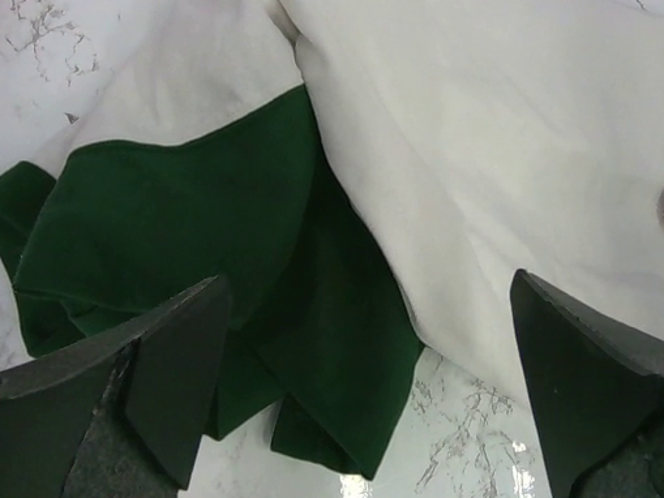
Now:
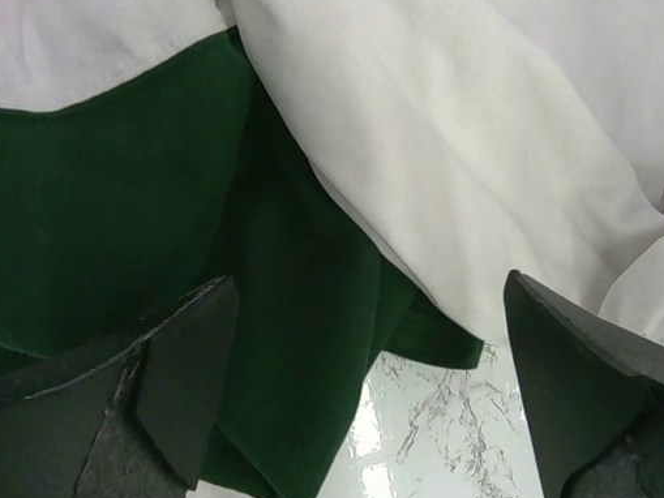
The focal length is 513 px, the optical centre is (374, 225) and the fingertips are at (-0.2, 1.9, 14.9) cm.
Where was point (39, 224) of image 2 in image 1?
[170, 234]
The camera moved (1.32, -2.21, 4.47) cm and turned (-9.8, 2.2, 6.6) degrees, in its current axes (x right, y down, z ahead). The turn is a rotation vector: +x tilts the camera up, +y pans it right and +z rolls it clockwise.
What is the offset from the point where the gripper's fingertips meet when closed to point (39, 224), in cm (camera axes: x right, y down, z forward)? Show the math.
Same point in image 1: (170, 234)
Lens distortion: small
With the camera's turn undone = (170, 234) rotated by (9.8, -2.2, -6.6) degrees = (142, 171)
Shift in x = 142 - 39 = 103 px
Pixels from centre = 142 - 374 = -232 px
Depth = (focal length * move right - pixels from centre * move ahead) / shift = (513 * 1.32 - (-232) * 4.47) / 103 = (677.16 - (-1037.04)) / 103 = 1714.2 / 103 = 16.6 cm
Right of the camera = (x - centre x) * depth / focal length = (39 - 374) * 16.6 / 513 = -10.8 cm
Down from the camera = (y - centre y) * depth / focal length = (224 - 225) * 16.6 / 513 = 0.0 cm
From the fingertips = (right, down, depth) - fingertips = (-10.8, 0.0, 16.6) - (-0.2, 1.9, 14.9) = (-10.6, -1.9, 1.7) cm
Between the fingers? no
